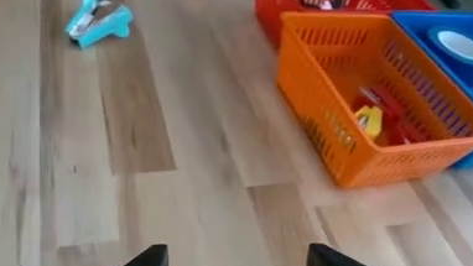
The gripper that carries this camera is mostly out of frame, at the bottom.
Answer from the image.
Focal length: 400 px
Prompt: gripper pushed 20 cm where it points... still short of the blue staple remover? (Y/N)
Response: Y.

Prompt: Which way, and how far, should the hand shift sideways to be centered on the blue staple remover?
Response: 9.9 cm left.

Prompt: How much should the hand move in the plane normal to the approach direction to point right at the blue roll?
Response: 21.3 cm right / 4.6 cm up.

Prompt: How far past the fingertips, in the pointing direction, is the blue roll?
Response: 27.1 cm.

